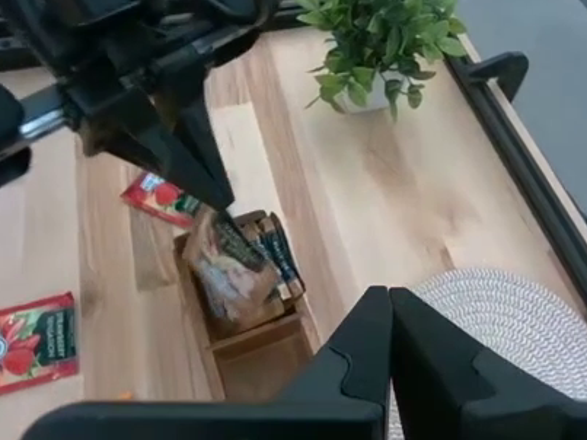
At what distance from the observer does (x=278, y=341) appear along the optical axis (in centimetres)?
35.8

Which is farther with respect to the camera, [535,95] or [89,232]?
[535,95]

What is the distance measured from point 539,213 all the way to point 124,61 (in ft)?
1.195

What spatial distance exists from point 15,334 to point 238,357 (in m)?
0.170

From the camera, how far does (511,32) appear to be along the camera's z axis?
181.7 cm

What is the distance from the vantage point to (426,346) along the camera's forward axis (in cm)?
7.4

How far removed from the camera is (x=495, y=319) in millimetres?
366

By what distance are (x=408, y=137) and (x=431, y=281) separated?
162 mm

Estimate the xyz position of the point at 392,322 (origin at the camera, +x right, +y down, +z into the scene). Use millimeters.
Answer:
(18, 19, 85)

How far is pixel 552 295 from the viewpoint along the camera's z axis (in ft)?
1.225

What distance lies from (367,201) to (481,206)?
10.7 centimetres

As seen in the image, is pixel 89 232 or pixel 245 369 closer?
pixel 245 369

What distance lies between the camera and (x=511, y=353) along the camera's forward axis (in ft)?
1.156

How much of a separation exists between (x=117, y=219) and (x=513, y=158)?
372mm

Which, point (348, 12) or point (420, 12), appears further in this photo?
point (348, 12)

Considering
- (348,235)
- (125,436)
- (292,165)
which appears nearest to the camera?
(125,436)

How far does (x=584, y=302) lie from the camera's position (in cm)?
37.6

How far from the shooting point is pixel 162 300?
15.39 inches

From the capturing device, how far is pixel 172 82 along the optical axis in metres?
0.244

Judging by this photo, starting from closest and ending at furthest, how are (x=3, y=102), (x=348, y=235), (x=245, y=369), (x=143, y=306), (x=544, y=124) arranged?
1. (x=3, y=102)
2. (x=245, y=369)
3. (x=143, y=306)
4. (x=348, y=235)
5. (x=544, y=124)

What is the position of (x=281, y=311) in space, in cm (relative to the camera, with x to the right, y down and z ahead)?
(-0.7, 6.2, 32.7)

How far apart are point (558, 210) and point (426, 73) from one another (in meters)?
0.172

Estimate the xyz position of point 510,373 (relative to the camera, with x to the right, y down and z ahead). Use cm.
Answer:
(3.0, 2.2, 6.3)
